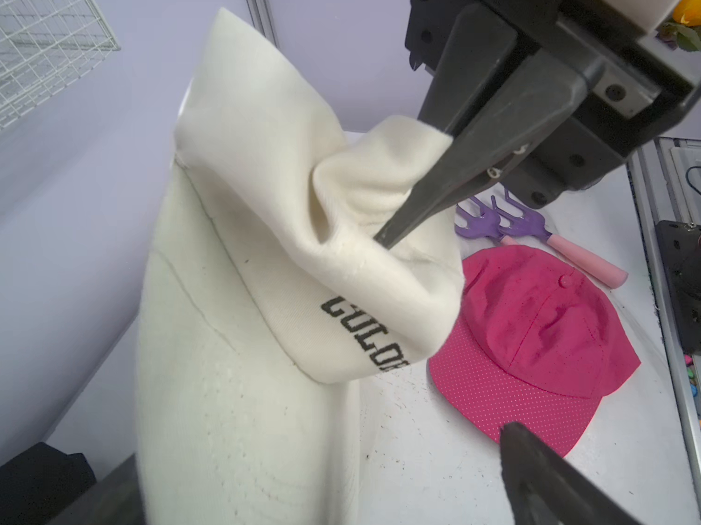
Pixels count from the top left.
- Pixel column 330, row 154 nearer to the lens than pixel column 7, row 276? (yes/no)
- yes
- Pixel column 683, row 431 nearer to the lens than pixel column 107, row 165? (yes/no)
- yes
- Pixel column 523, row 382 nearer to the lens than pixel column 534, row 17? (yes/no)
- no
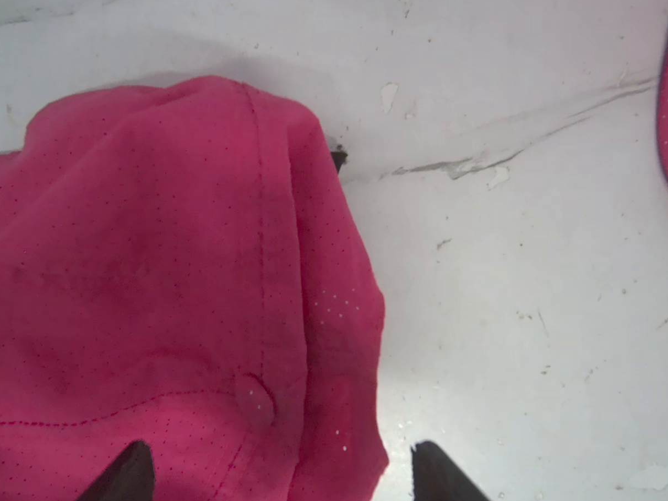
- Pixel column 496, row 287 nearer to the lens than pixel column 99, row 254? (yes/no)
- no
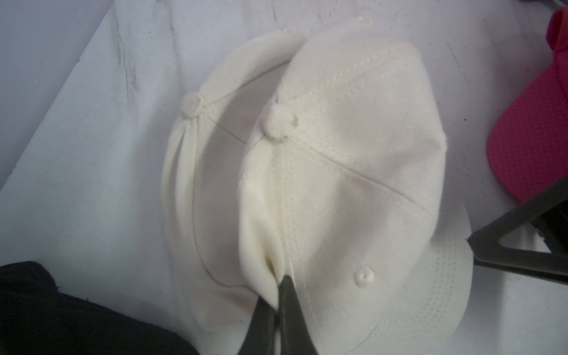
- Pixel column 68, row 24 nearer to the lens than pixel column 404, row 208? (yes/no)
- no
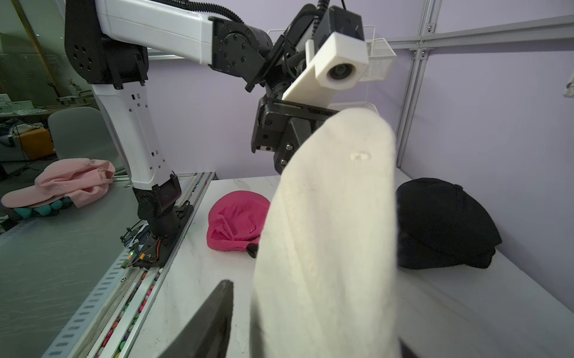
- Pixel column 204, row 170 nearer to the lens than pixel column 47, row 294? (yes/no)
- no
